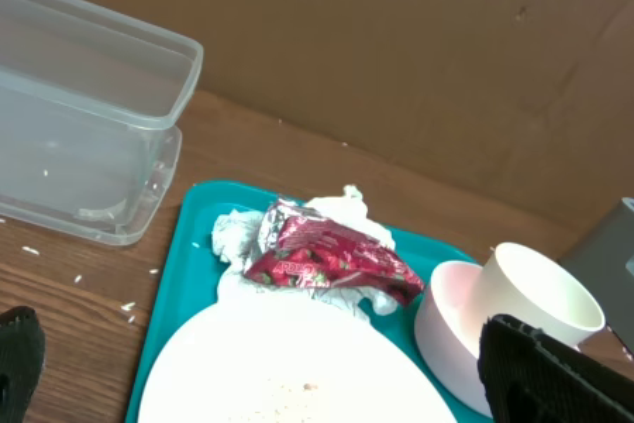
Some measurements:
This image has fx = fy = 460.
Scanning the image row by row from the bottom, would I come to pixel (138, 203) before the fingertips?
No.
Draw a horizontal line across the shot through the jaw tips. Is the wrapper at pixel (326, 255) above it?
Yes.
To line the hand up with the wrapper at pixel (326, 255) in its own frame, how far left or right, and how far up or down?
The gripper should go 4.5 centimeters right and 13.1 centimeters down.
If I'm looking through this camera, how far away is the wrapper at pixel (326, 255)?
I'd estimate 33.5 centimeters.
